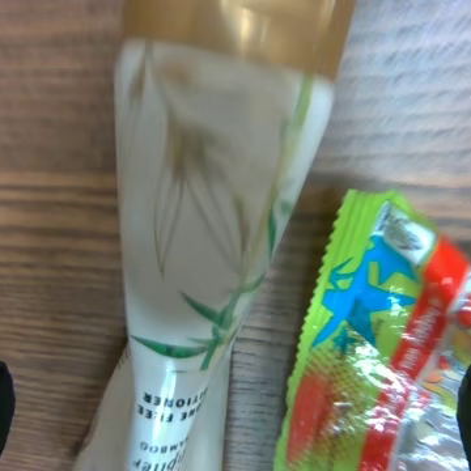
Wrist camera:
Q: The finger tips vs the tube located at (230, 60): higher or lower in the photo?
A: Lower.
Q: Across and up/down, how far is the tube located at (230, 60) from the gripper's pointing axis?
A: Right 1 mm; up 67 mm.
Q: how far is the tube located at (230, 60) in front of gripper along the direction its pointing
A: 6 mm.
